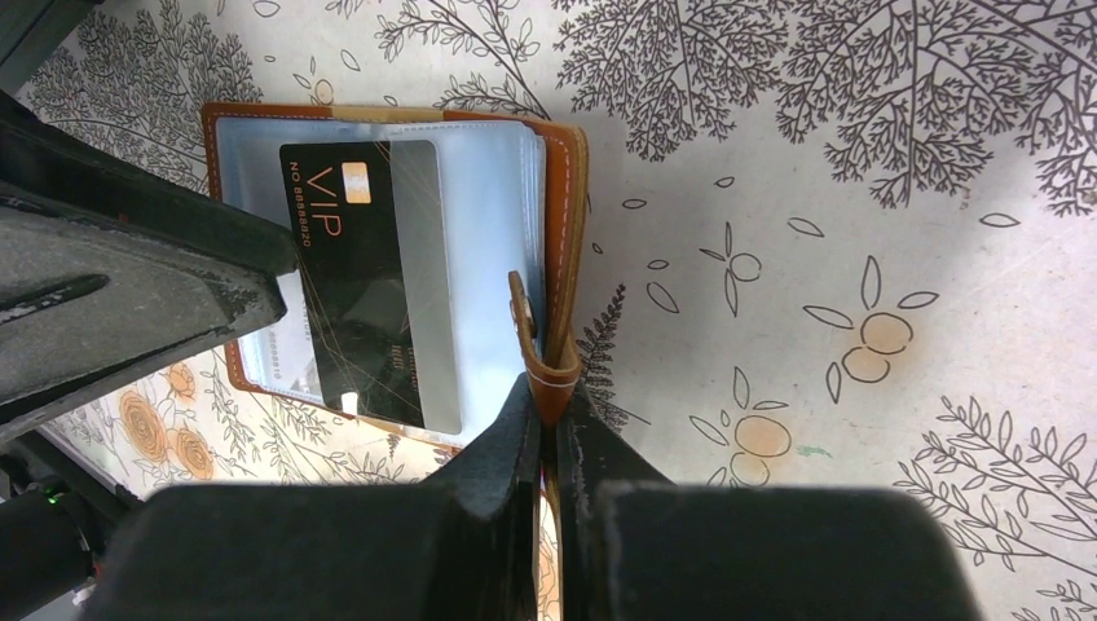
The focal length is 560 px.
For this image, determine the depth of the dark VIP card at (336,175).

15.4 centimeters.

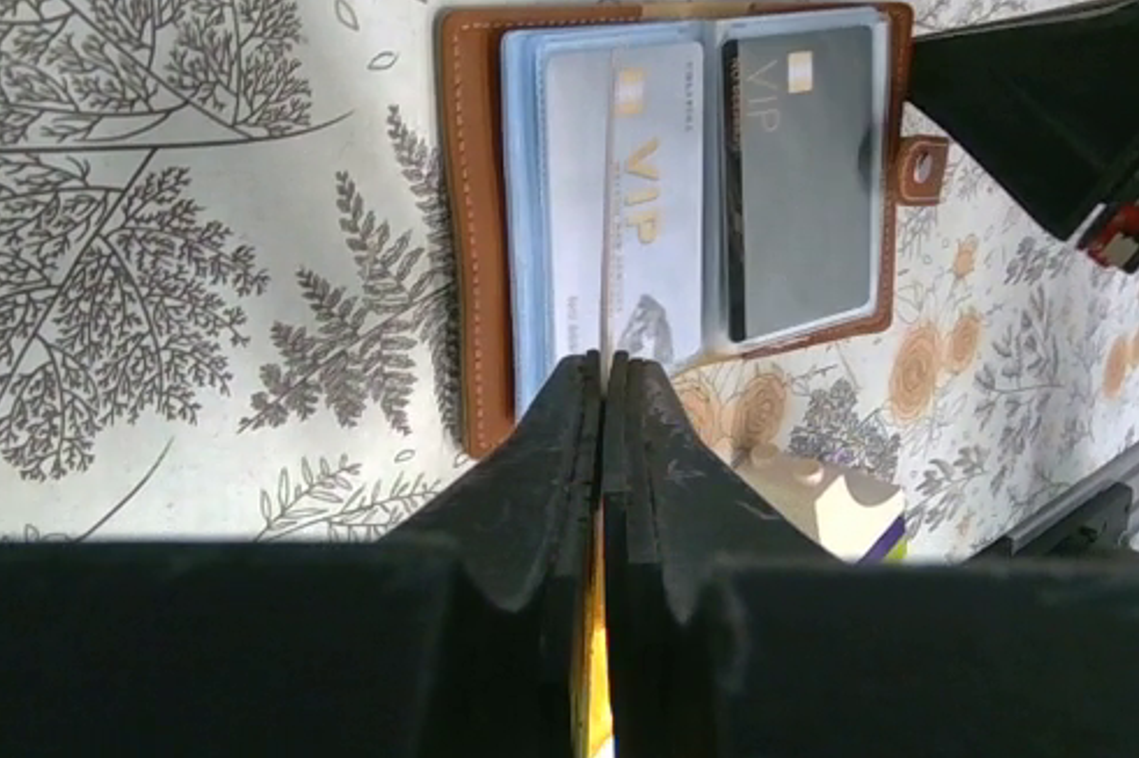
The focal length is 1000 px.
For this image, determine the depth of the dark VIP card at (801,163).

28.1 centimeters.

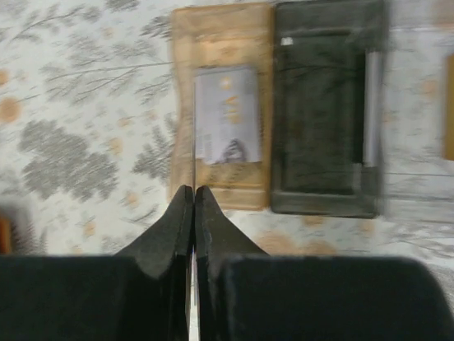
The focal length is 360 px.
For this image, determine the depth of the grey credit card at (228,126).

33.5 centimeters.

